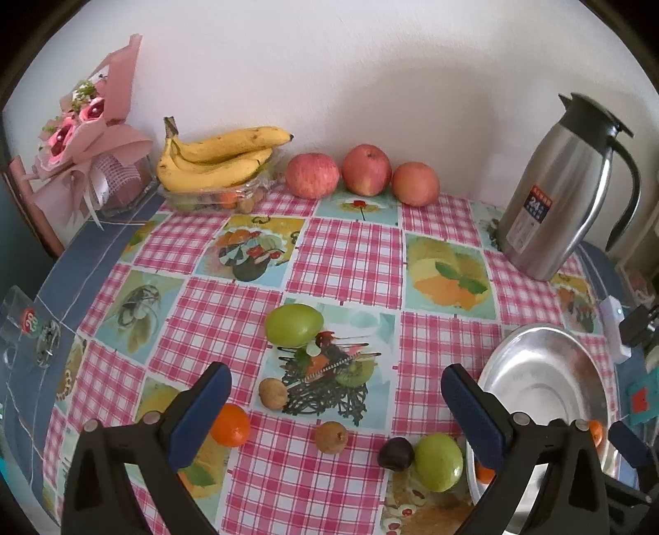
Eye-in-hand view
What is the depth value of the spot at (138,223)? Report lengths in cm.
34.1
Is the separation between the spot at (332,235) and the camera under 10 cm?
No
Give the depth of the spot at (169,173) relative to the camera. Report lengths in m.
0.287
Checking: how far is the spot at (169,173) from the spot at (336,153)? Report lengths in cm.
26.8
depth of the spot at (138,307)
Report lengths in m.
0.246
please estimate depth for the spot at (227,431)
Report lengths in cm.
15.6
